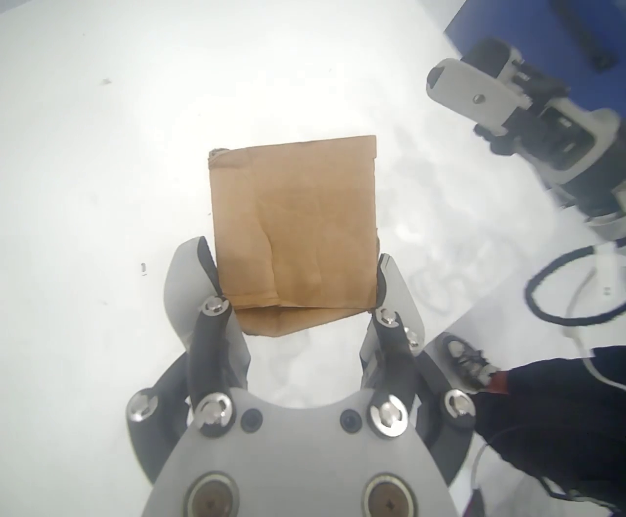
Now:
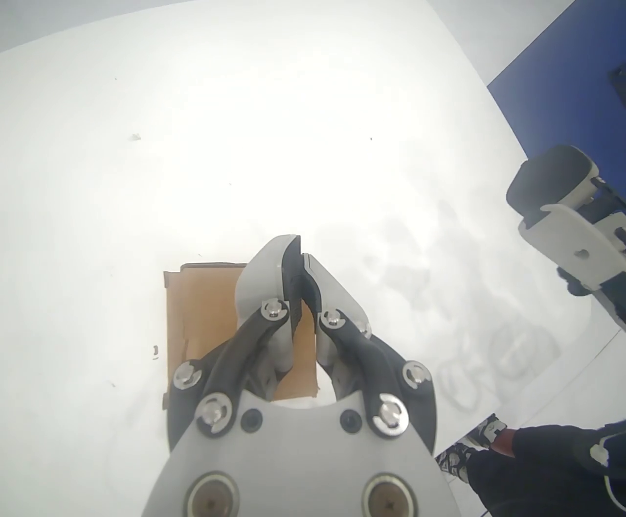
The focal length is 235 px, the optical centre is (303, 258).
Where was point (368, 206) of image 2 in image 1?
[330, 136]
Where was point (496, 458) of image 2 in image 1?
[492, 397]
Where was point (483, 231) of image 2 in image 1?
[440, 154]
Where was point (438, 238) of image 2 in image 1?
[399, 161]
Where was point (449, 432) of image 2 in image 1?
[428, 333]
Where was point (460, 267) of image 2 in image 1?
[422, 186]
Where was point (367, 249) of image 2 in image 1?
hidden
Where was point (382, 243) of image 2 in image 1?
hidden
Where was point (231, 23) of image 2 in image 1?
out of view
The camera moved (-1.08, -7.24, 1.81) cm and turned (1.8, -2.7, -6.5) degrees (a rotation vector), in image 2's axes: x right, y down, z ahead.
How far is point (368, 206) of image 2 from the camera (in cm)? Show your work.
Match in image 1: (330, 136)
Lens distortion: small
Corrected for the turn = (330, 136) rotated by (-1.8, 2.7, 6.5) degrees = (354, 149)
Parallax in y = 149 - 206 = -57 px
Pixels from centre = 149 - 258 = -109 px
Depth = (focal length × move down - pixels from centre × move ahead) / parallax = (235 × (-7.24) - (-109) × 1.81) / (-57) = (-1701.4 - (-197.29)) / (-57) = -1504.11 / (-57) = 26.4 cm
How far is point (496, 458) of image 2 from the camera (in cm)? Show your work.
Match in image 1: (492, 397)
Lens distortion: too large to triangulate
Depth by eye ≈ 61.0 cm
